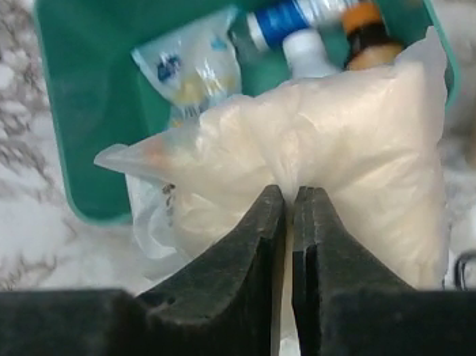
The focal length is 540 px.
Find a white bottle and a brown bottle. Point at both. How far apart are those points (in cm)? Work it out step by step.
White bottle: at (303, 46), depth ≈ 37.7 cm
Brown bottle: at (373, 46), depth ≈ 36.3 cm
Gap across the image ≈ 4.7 cm
Depth gap = 37.7 - 36.3 = 1.4 cm
Distance = √(gap across the image² + depth gap²) = √(4.7² + 1.4²) = 4.9 cm
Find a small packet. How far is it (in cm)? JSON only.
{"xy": [192, 65], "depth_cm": 38.7}
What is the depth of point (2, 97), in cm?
44.1
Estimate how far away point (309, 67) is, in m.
0.38
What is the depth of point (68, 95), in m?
0.32
